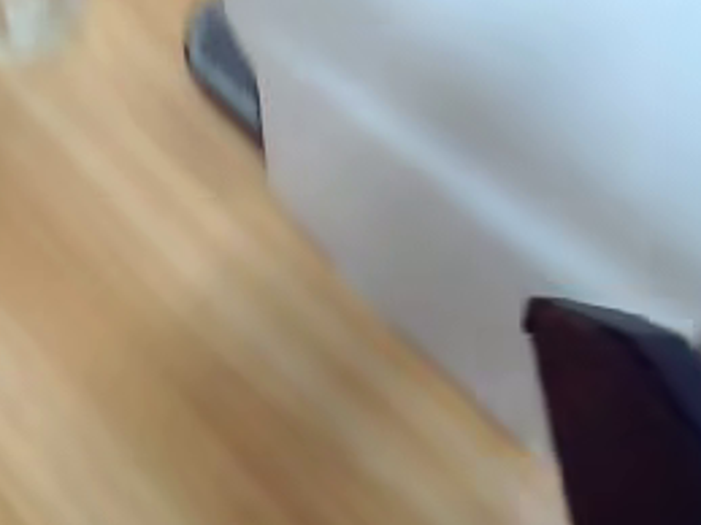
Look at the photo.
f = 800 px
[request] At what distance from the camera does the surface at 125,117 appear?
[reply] Around 16.3 in
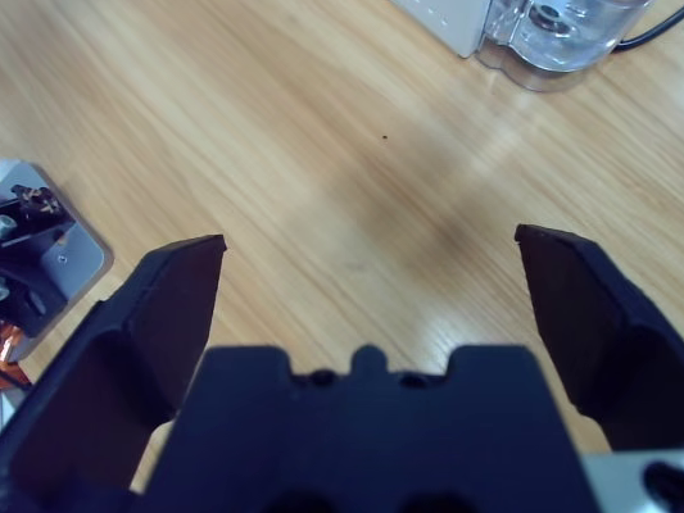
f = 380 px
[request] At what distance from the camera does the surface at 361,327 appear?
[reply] Around 9.8 in
